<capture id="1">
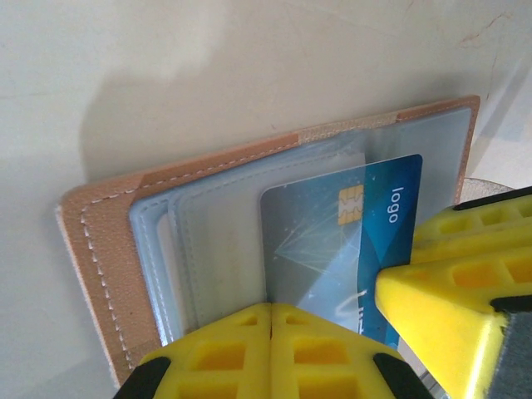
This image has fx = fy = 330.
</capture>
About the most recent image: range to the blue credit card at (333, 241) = 10 centimeters
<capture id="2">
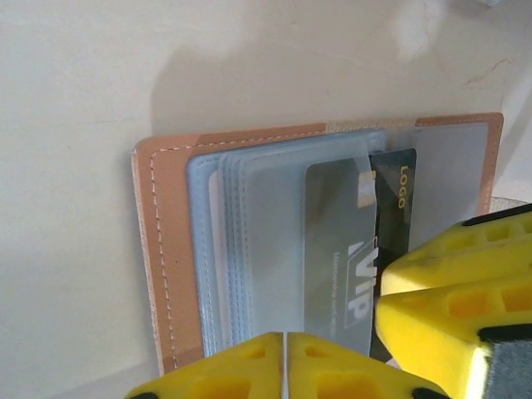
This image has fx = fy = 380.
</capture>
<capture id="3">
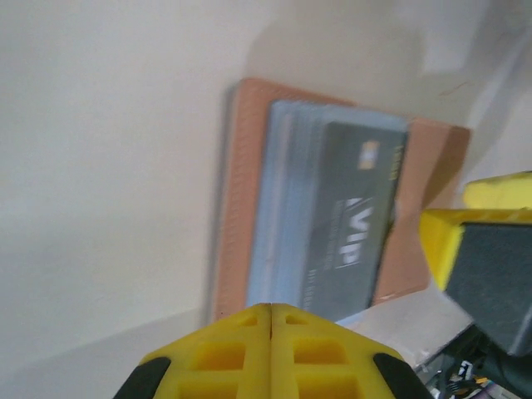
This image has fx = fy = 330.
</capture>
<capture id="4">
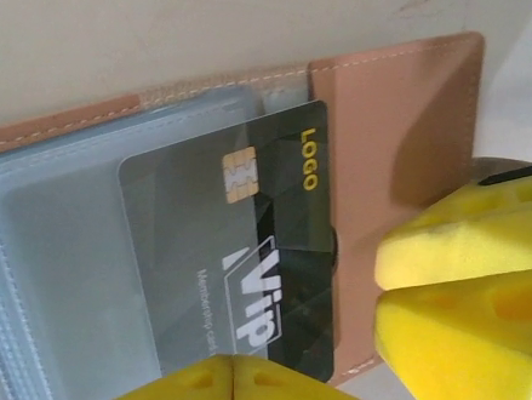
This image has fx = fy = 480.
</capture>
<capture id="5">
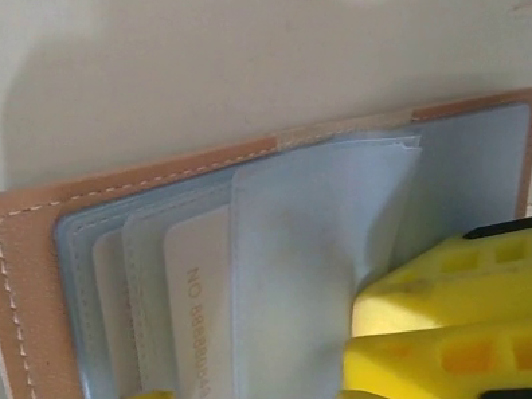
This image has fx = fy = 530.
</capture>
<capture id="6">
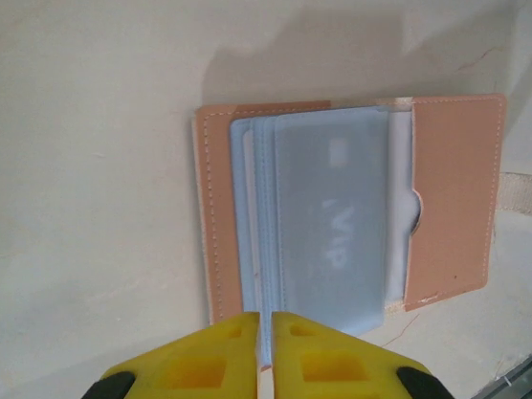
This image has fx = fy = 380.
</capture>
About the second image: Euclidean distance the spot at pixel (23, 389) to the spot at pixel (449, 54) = 17 centimeters
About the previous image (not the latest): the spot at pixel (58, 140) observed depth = 8 centimeters
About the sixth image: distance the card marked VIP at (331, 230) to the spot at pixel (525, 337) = 24 centimeters
